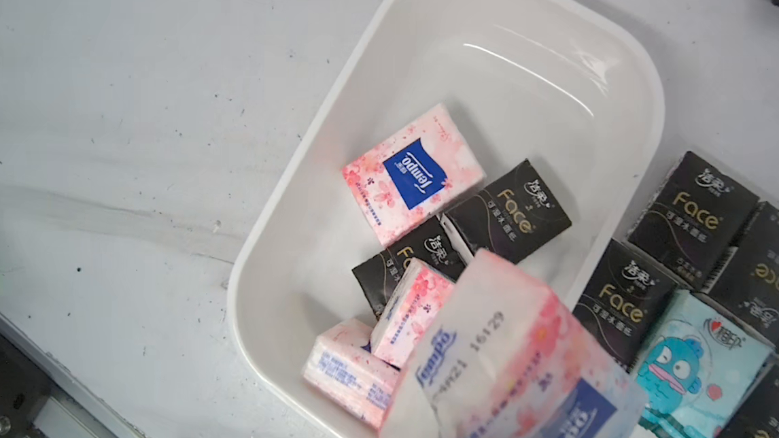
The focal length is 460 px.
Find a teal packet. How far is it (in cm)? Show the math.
Position in the image: (698, 359)
Opposite edges: (650, 430), (729, 318)
Apparent size = √((729 - 650)² + (430 - 318)²) = 137 px
True size ≈ 7.1 cm
Depth = focal length × true size / apparent size = 460 × 7.1 / 137 = 23.8 cm
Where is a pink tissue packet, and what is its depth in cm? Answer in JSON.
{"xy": [512, 390], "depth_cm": 9.8}
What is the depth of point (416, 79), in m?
0.31
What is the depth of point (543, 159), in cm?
29.5
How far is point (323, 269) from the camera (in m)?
0.30
